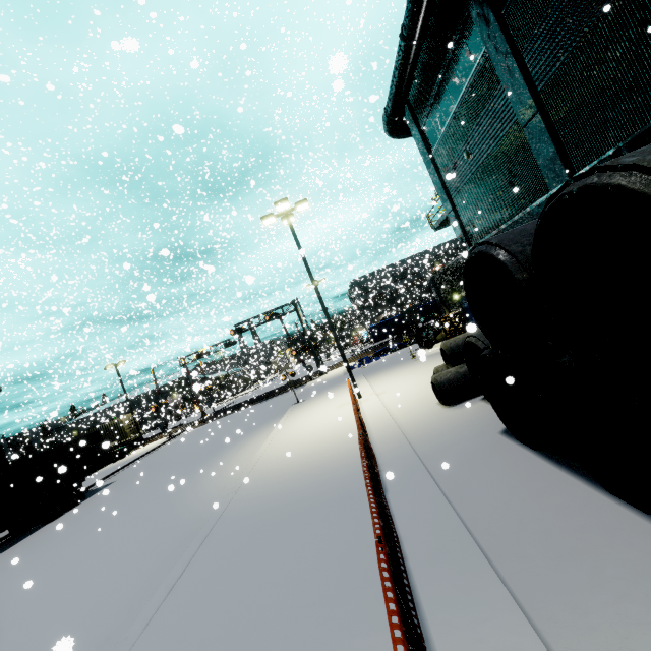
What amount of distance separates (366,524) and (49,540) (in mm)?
15731

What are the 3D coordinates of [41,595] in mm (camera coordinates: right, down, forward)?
(-7329, 6962, 8391)

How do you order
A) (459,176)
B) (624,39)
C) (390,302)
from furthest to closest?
(390,302), (459,176), (624,39)

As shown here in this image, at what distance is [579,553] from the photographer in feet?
11.5

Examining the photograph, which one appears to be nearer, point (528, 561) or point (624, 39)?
point (528, 561)

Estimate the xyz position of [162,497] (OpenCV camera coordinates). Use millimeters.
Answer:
(-6571, 6940, 13102)

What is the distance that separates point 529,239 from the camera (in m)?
4.46

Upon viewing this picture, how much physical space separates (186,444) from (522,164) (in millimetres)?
28215

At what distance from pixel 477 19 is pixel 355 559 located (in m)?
16.4

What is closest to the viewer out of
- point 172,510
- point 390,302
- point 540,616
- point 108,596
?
point 540,616

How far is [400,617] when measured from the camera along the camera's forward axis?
2252mm

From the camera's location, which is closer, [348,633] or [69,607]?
[348,633]

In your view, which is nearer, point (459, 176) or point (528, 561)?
point (528, 561)

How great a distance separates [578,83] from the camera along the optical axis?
30.1ft

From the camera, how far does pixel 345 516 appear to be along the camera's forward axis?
584cm

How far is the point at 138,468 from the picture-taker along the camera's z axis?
77.5 feet

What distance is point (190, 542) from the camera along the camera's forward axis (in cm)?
776

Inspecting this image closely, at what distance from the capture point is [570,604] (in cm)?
306

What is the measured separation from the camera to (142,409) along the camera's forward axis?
69.8 metres

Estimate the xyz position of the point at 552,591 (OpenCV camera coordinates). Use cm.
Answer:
(226, 264, 323)

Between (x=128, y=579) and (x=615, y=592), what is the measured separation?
8.98m

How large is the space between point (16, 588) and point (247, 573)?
9666mm

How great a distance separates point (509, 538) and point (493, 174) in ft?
47.9
